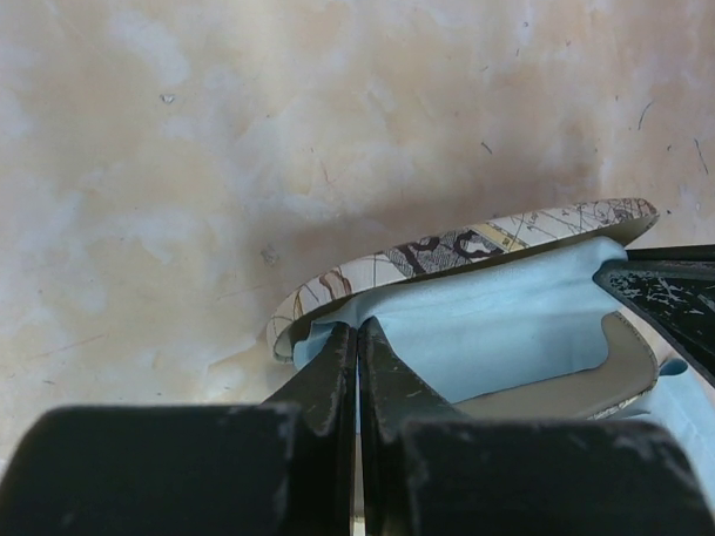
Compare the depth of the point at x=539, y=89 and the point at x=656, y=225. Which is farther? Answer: The point at x=656, y=225
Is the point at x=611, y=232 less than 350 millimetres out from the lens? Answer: Yes
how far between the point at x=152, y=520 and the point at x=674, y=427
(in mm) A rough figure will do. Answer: 342 millimetres
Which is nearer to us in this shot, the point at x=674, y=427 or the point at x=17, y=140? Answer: The point at x=17, y=140
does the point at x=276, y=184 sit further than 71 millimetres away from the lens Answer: Yes
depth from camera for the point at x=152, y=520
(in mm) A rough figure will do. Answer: 29 millimetres
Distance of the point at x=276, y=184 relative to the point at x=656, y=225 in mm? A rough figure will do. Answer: 214 millimetres
